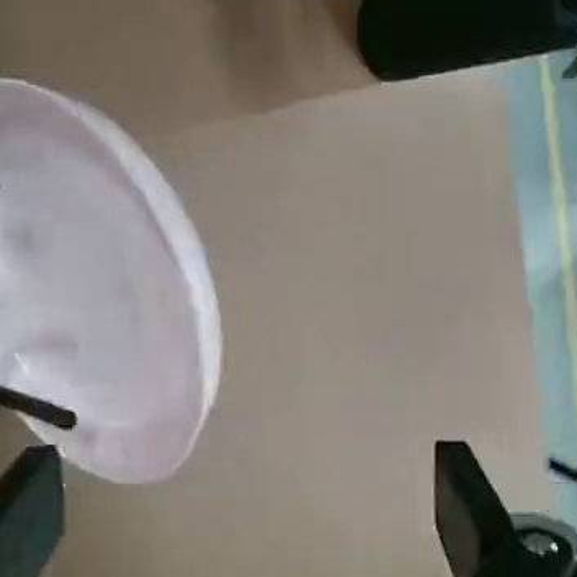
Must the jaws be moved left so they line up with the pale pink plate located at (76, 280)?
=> Yep
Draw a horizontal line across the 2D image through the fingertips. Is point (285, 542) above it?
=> Nope
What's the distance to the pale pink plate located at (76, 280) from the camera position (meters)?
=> 0.292
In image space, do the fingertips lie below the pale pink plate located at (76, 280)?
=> Yep
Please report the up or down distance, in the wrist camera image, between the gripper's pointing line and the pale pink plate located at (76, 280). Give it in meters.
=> 0.013 up
